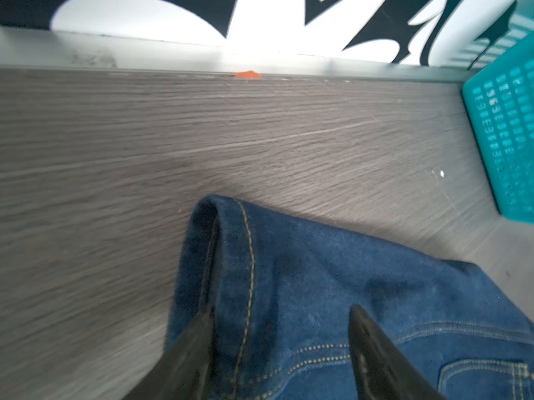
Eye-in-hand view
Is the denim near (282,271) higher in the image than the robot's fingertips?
yes

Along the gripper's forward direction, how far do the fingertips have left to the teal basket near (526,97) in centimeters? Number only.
21.8

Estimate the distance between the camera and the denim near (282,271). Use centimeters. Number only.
12.0

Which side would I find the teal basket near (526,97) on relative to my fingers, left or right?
right

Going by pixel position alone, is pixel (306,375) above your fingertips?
no

